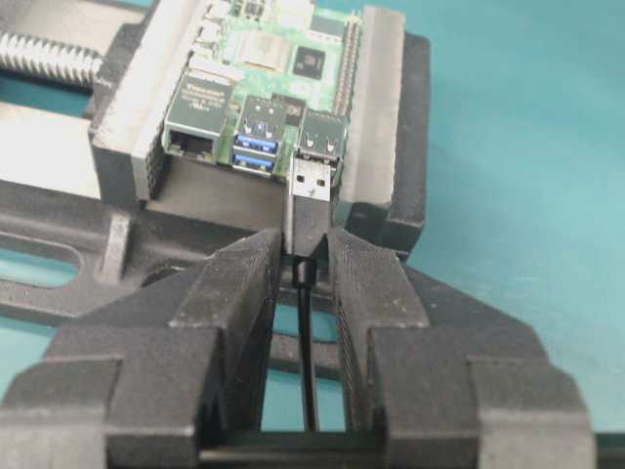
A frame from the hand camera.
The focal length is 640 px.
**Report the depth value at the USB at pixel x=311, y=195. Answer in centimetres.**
17.8 cm

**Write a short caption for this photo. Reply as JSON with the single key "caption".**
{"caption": "A gripper holds a USB plug at a port on a green circuit board clamped in a vise."}

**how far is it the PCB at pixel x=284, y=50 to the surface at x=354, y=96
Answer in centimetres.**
3.1 cm

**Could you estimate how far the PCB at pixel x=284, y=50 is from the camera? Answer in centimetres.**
23.4 cm

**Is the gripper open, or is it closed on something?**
The gripper is closed on the black body of a USB plug.

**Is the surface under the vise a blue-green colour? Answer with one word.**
Yes

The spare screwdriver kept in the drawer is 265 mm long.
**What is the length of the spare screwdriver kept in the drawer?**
265 mm

